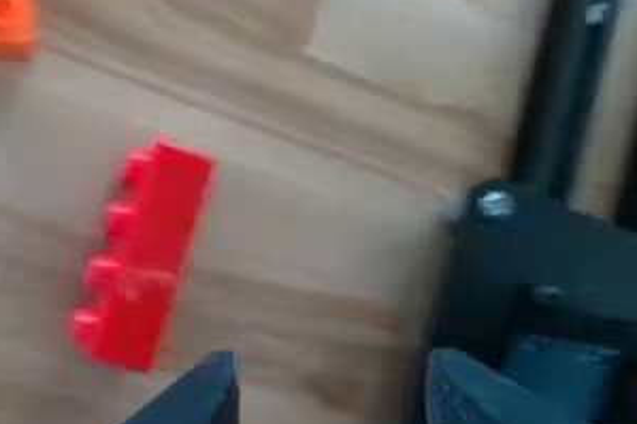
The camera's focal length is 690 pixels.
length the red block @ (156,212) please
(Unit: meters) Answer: Best guess, 0.063 meters.
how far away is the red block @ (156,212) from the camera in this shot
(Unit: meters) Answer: It's roughly 0.197 meters from the lens.
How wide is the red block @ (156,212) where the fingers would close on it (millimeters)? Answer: Roughly 22 millimeters.
